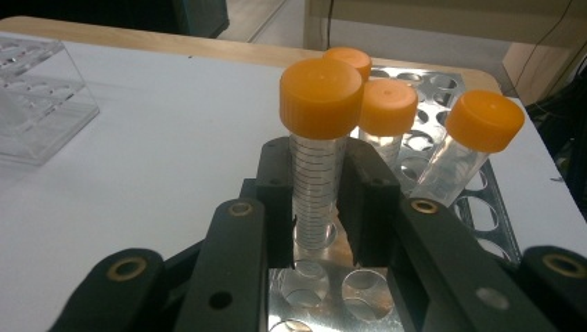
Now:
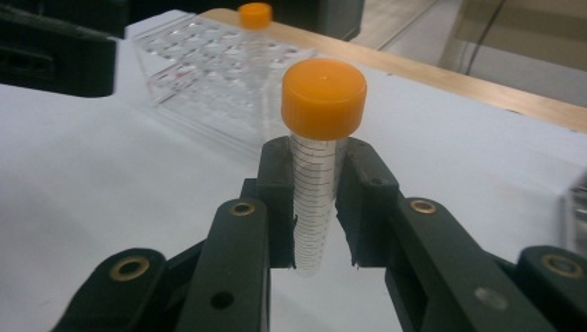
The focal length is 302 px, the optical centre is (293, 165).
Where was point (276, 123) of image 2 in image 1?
[34, 126]
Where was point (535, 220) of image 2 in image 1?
hidden
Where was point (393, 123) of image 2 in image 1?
[185, 102]
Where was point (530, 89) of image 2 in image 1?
[387, 51]
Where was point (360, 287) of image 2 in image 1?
hidden
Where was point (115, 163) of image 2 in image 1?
out of view
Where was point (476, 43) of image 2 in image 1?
[327, 17]
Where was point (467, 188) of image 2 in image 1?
[243, 145]
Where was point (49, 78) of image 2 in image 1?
moved
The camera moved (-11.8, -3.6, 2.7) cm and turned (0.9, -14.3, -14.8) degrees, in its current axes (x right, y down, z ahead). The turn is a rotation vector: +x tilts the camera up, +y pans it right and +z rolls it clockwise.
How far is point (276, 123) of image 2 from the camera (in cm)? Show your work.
Same point in image 1: (34, 126)
Lens distortion: small
Without the rotation = (34, 126) rotated by (-0.9, 14.3, 14.8) degrees = (158, 90)
Shift in x = 158 - 276 = -118 px
Pixels from centre = 158 - 293 = -135 px
Depth = (focal length · move right - pixels from centre · move ahead) / shift = (302 · (-11.8) - (-135) · 2.7) / (-118) = (-3563.6 - (-364.5)) / (-118) = -3199.1 / (-118) = 27.1 cm
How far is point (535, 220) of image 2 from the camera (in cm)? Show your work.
Same point in image 1: hidden, so can't triangulate
Depth ≈ 23.1 cm
